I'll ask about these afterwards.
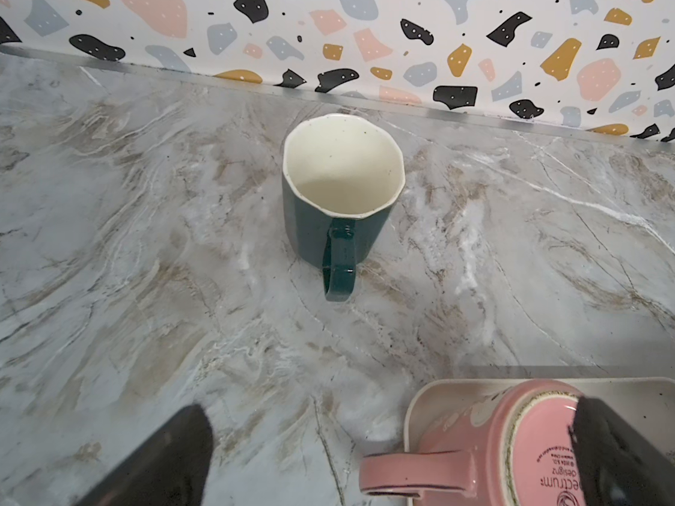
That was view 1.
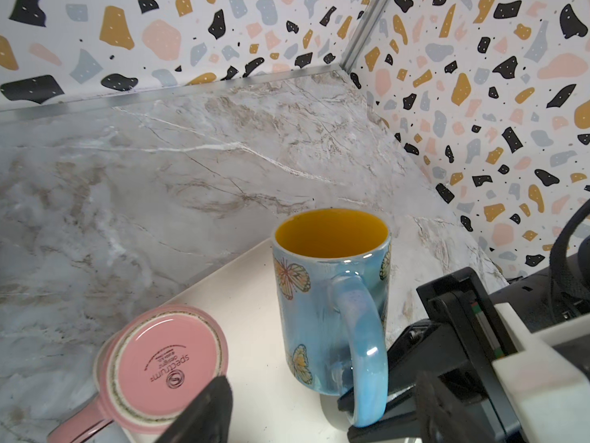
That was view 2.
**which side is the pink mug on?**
Left

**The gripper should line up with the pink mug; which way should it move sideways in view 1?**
Right

